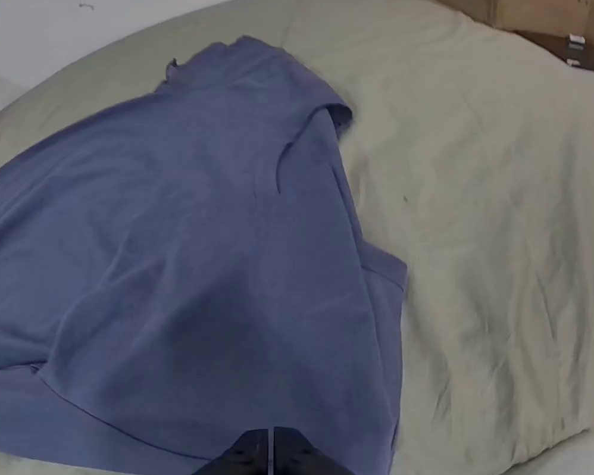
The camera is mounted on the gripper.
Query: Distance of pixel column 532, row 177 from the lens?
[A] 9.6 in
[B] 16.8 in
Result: [A]
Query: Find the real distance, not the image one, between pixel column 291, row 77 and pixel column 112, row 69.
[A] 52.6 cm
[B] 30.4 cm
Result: [A]
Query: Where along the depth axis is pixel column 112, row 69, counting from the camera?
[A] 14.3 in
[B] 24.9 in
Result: [B]
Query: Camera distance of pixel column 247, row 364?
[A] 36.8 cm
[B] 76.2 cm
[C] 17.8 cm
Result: [C]
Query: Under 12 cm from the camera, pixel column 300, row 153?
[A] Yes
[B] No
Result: [B]
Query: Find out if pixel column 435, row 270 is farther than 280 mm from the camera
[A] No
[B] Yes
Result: [A]
